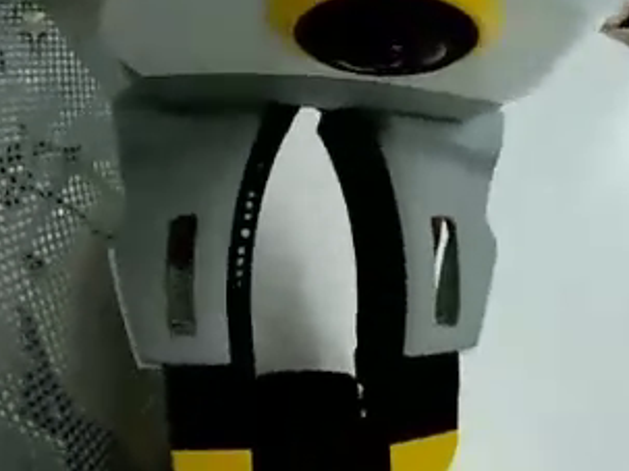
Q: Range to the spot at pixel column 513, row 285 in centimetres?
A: approx. 20.4cm
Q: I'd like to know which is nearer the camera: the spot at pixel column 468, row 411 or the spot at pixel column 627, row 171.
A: the spot at pixel column 468, row 411
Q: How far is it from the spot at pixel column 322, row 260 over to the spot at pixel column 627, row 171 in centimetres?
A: approx. 30.2cm
